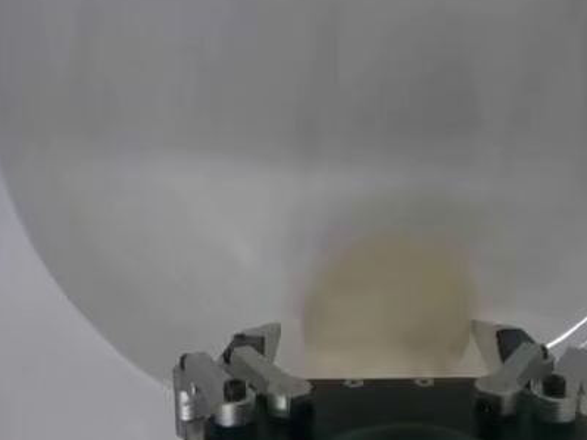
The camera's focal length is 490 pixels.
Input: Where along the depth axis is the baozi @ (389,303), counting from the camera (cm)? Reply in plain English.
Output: From where the picture was taken, the baozi @ (389,303) is about 23.5 cm away.
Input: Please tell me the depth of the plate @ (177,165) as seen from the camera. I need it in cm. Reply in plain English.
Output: The z-distance from the camera to the plate @ (177,165) is 23.3 cm.
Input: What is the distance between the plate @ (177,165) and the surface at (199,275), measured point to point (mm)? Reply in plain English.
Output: The distance from the plate @ (177,165) to the surface at (199,275) is 53 mm.
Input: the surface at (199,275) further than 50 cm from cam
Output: No
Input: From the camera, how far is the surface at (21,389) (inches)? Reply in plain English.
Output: Looking through the camera, the surface at (21,389) is about 10.4 in away.
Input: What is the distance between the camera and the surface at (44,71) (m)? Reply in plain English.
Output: The surface at (44,71) lies at roughly 0.223 m from the camera.
